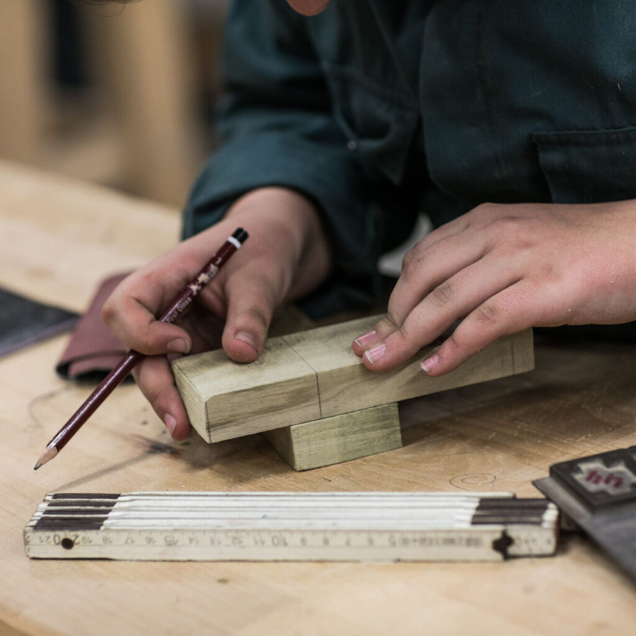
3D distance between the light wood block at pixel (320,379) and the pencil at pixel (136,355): 4.2 inches
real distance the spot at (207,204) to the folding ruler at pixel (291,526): 12.0 inches
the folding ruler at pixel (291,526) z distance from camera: 23.0 inches
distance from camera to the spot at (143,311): 27.1 inches
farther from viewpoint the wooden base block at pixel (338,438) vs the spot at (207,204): The spot at (207,204)
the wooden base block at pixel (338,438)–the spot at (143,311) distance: 4.9 inches
